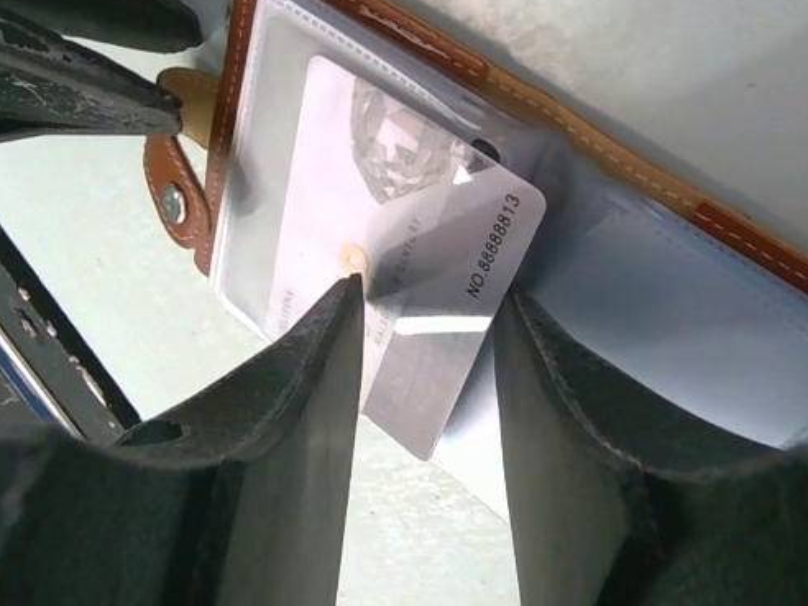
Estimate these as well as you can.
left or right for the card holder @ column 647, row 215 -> right
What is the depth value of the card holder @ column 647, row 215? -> 125 mm
